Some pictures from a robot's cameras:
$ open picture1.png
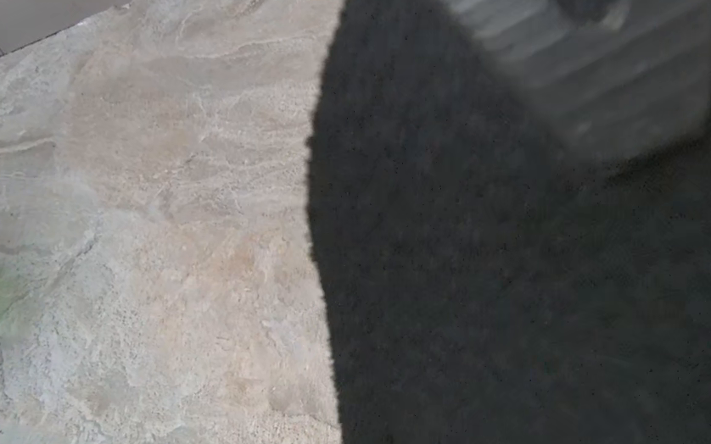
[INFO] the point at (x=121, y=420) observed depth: 30.4 centimetres
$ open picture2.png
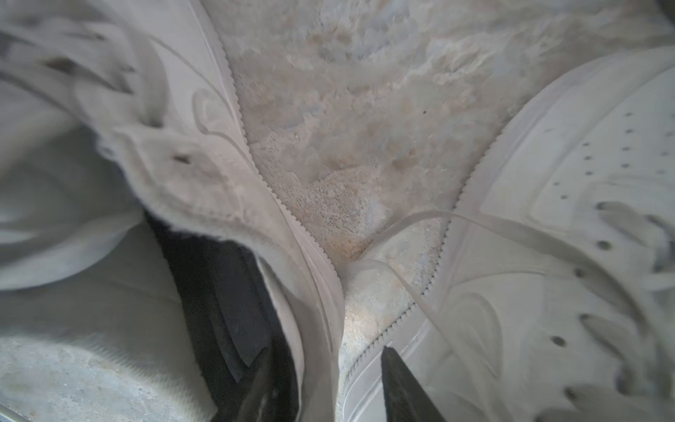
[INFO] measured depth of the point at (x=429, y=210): 16.7 centimetres
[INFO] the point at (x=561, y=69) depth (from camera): 14.6 centimetres
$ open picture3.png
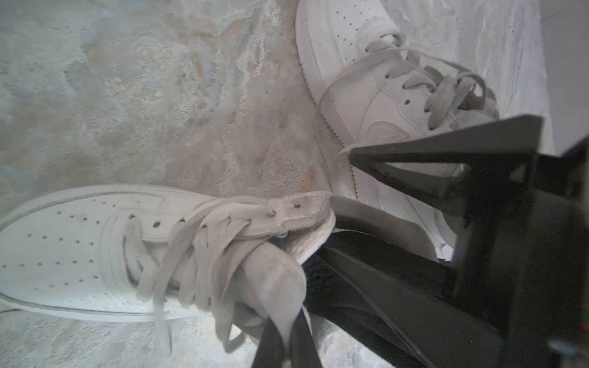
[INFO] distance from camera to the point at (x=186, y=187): 18.0 centimetres
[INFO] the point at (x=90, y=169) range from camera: 15.5 centimetres
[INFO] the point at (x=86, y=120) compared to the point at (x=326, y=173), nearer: the point at (x=86, y=120)
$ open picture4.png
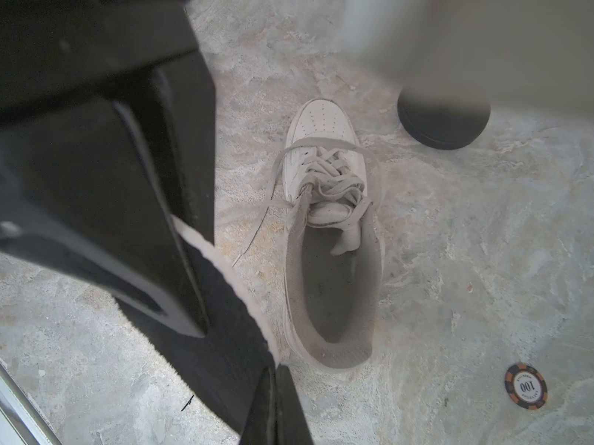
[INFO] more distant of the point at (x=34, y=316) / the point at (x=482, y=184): the point at (x=482, y=184)
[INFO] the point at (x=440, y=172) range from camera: 35.4 centimetres
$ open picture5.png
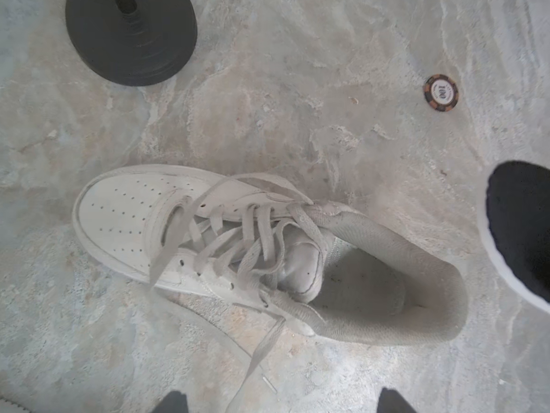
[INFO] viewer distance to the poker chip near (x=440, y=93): 33.8 centimetres
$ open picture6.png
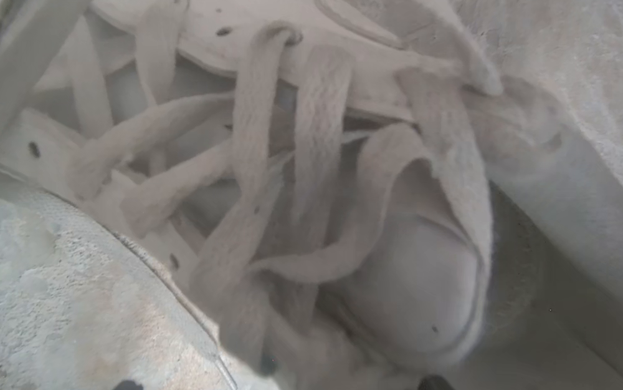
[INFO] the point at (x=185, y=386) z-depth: 18.7 centimetres
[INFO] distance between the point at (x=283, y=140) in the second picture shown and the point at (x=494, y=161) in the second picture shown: 13.8 centimetres
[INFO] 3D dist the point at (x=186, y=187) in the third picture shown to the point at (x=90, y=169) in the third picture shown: 6.7 centimetres
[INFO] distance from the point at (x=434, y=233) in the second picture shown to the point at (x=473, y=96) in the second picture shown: 8.7 centimetres
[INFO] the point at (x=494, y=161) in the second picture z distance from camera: 14.9 centimetres
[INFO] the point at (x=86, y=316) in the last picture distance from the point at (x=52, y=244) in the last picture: 3.1 centimetres
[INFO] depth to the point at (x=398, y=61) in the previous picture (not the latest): 34.0 centimetres
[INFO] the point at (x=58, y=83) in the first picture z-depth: 49.5 centimetres
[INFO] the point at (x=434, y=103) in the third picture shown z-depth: 13.8 centimetres
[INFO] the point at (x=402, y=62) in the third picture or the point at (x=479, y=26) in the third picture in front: the point at (x=402, y=62) in the third picture
